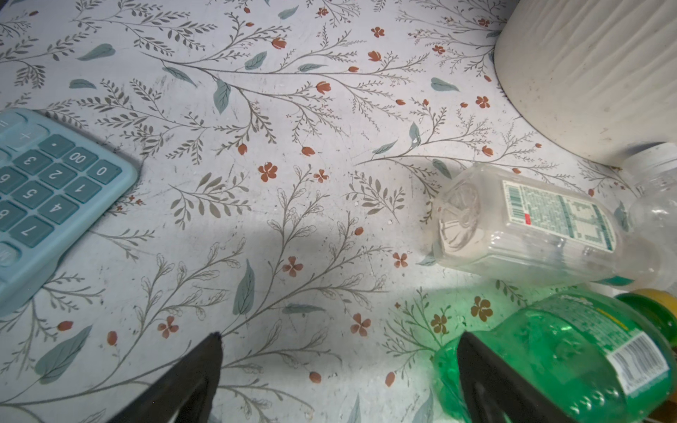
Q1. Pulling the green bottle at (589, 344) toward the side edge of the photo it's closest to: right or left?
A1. right

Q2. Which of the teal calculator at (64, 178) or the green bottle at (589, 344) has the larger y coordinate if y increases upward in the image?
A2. the teal calculator

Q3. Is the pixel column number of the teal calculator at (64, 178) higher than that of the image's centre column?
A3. no

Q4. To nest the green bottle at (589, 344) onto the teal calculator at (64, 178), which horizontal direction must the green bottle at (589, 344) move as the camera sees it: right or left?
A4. left

